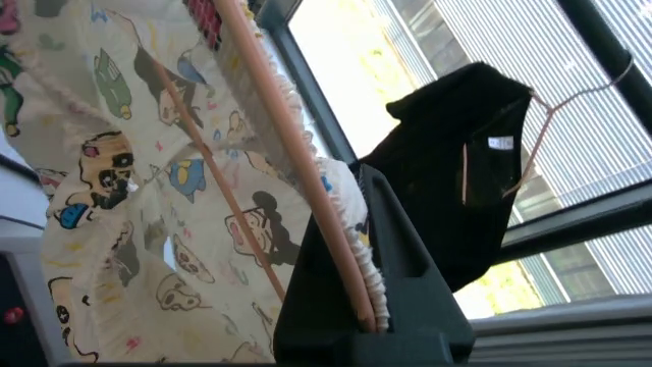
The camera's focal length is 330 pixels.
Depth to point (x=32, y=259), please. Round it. approx. 26in
